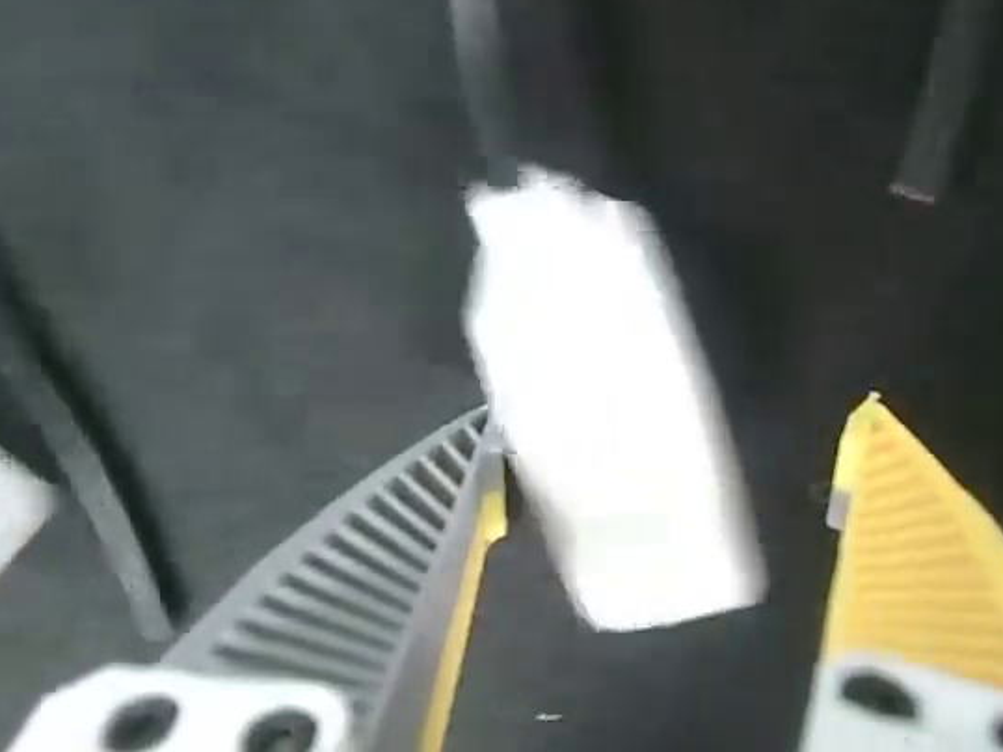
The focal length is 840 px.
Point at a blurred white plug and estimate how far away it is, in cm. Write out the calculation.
Position in the image: (605, 419)
Endpoints: (518, 169), (683, 621)
Apparent size = sqrt((683 - 518)**2 + (621 - 169)**2) = 481 px
Actual size ~ 6.4 cm
Depth = focal length * actual size / apparent size = 840 * 6.4 / 481 = 11.2 cm
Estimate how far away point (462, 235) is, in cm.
11.8
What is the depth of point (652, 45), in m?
0.11
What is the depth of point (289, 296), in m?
0.12
